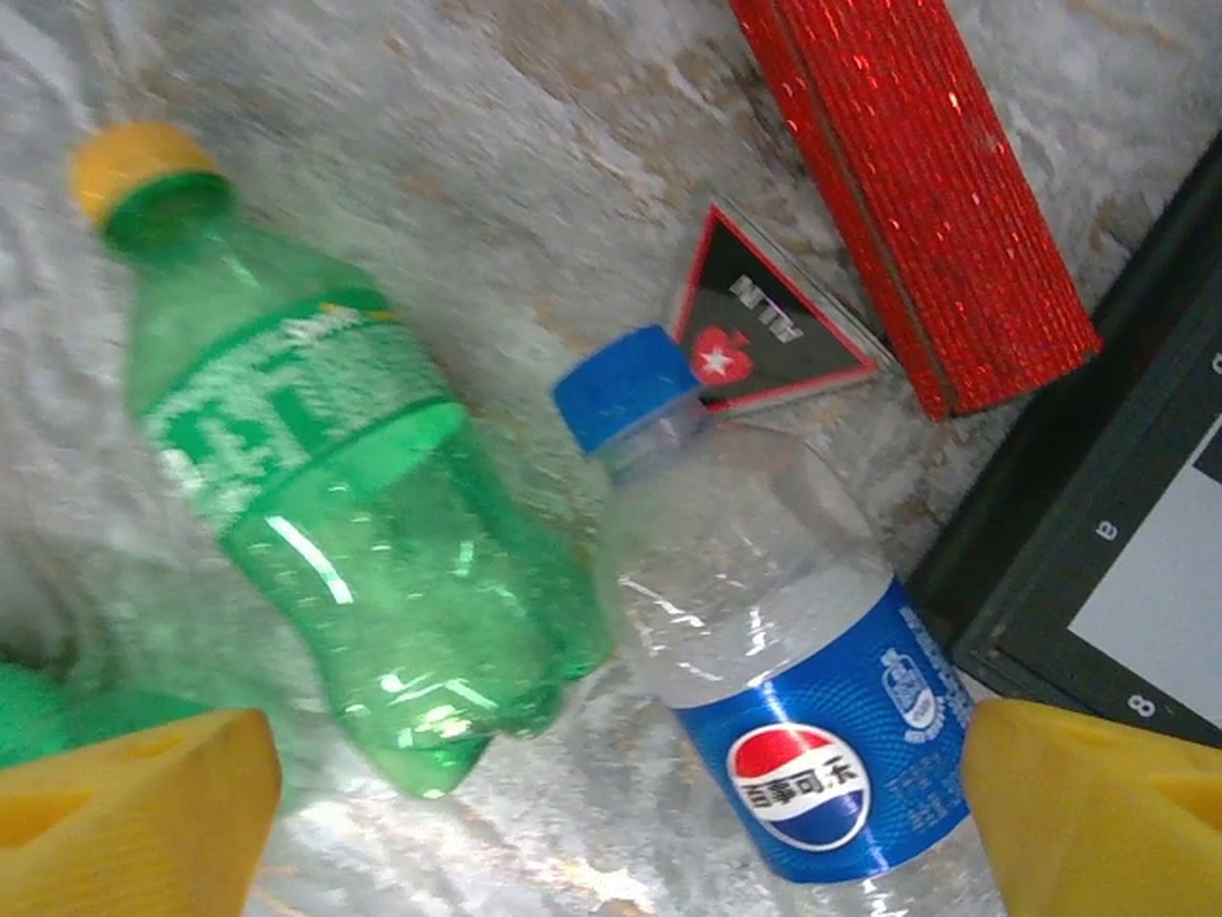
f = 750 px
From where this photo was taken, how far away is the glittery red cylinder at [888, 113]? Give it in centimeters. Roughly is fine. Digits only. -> 15
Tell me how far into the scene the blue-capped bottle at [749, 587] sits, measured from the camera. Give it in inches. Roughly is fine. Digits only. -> 5
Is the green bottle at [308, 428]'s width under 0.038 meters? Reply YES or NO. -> NO
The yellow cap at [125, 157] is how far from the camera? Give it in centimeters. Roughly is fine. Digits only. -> 16
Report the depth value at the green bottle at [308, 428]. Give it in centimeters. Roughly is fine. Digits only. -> 14
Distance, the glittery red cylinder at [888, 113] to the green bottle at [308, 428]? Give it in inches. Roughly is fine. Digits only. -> 5
